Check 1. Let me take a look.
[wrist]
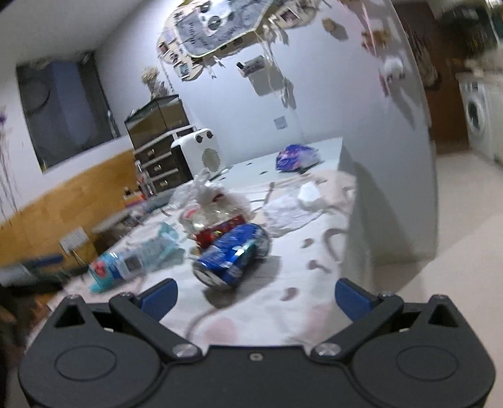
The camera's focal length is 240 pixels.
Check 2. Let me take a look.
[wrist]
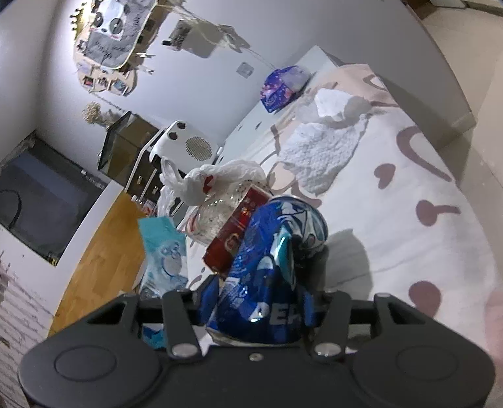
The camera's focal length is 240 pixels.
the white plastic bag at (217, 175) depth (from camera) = 337 millimeters.
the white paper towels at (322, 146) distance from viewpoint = 234 millimeters.
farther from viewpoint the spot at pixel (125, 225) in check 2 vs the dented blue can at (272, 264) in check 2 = The spot at pixel (125, 225) in check 2.
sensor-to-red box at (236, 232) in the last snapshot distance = 221 millimeters.
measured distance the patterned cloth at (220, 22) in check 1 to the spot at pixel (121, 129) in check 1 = 1028 millimeters.
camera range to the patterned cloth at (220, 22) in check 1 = 957 millimeters.
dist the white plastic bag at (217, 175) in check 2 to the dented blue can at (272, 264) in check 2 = 242 millimeters.
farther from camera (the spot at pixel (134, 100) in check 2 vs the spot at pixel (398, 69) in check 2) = The spot at pixel (134, 100) in check 2.
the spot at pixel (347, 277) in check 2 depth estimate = 145 millimeters.
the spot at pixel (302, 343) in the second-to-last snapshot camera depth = 197 millimeters.
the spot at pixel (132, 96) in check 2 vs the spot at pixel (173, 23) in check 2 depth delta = 266 millimeters.
